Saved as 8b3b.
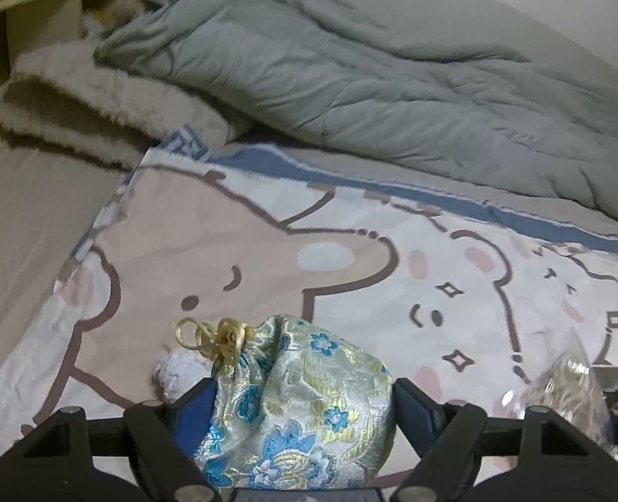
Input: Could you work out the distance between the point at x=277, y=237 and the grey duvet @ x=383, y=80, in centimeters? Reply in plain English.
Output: A straight line from the point at x=277, y=237 to the grey duvet @ x=383, y=80 would be 44.2 cm long.
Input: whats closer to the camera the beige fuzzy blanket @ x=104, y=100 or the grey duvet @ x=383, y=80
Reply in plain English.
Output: Of the beige fuzzy blanket @ x=104, y=100 and the grey duvet @ x=383, y=80, the lower depth value goes to the beige fuzzy blanket.
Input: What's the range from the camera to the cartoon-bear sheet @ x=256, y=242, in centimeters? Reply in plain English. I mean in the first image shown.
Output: From the lens, the cartoon-bear sheet @ x=256, y=242 is about 43.9 cm away.
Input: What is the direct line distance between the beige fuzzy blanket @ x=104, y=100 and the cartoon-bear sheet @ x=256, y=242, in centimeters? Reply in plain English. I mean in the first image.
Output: The distance of the beige fuzzy blanket @ x=104, y=100 from the cartoon-bear sheet @ x=256, y=242 is about 34.1 cm.
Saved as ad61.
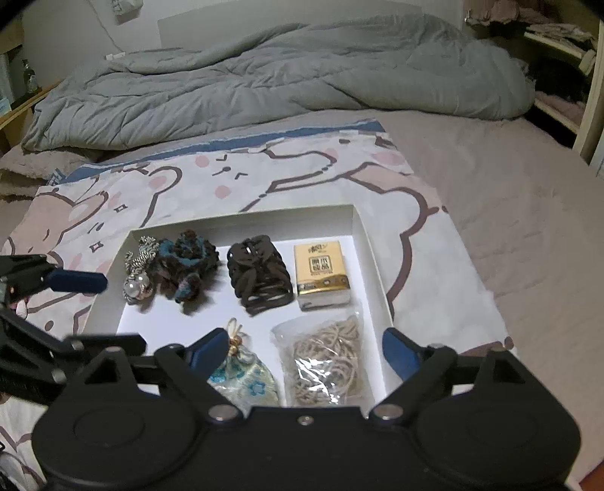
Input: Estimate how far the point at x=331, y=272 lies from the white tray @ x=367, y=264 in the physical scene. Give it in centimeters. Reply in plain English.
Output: Measured point to point, the white tray @ x=367, y=264 and the point at x=331, y=272 are 4.0 cm apart.
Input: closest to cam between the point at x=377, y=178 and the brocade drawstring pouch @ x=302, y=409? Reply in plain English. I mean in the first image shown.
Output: Of the brocade drawstring pouch @ x=302, y=409 and the point at x=377, y=178, the one nearer the lens is the brocade drawstring pouch @ x=302, y=409.
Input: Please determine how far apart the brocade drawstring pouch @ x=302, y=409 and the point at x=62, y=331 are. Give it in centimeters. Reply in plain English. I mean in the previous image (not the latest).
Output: A string stretched from the brocade drawstring pouch @ x=302, y=409 to the point at x=62, y=331 would measure 27.6 cm.
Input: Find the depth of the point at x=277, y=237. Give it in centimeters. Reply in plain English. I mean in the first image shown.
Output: The camera sees the point at x=277, y=237 at a depth of 45.1 cm.
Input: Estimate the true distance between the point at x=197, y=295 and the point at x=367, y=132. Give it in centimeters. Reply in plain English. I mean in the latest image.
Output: The estimated distance from the point at x=367, y=132 to the point at x=197, y=295 is 45.7 cm.
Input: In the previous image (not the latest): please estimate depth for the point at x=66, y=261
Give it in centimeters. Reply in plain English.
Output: The photo places the point at x=66, y=261 at a depth of 37.7 cm.
